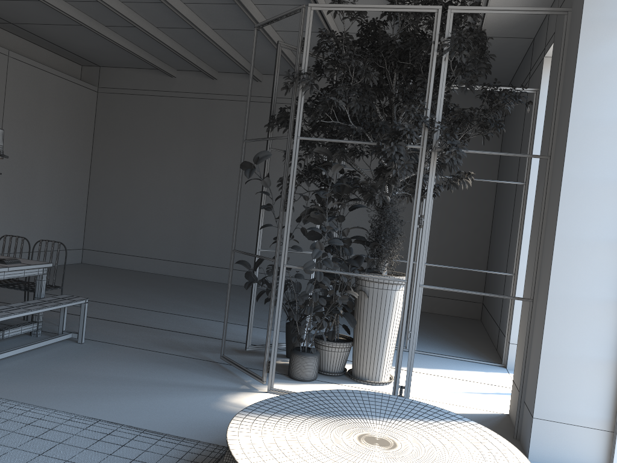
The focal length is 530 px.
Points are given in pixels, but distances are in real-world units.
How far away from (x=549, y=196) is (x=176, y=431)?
10.8 ft

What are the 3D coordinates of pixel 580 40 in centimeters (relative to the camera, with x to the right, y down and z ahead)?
(192, -135, 378)

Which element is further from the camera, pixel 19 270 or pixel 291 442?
pixel 19 270

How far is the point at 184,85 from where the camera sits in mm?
11220

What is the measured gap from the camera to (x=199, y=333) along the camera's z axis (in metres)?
6.61

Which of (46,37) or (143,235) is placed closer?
(46,37)

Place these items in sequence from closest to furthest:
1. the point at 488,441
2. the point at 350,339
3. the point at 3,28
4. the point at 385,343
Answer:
the point at 488,441, the point at 385,343, the point at 350,339, the point at 3,28

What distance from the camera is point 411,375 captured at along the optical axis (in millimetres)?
4442

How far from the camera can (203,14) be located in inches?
305

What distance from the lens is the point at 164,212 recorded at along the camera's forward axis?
37.2ft

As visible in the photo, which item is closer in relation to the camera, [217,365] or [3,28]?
[217,365]

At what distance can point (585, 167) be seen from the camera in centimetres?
378

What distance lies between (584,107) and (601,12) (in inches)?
26.4

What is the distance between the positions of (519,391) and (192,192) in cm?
834

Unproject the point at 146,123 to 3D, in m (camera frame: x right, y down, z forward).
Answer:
(-3.46, -2.31, 11.42)

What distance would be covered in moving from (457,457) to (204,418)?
76.0 inches

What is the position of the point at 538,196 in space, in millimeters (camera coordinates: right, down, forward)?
(1989, -300, 4624)

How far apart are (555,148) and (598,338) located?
4.80 ft

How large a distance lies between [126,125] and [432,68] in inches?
345

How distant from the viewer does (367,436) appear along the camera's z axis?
307 centimetres

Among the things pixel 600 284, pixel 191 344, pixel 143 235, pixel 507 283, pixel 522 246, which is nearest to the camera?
pixel 600 284

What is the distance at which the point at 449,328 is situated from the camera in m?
8.69

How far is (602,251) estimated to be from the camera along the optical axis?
148 inches
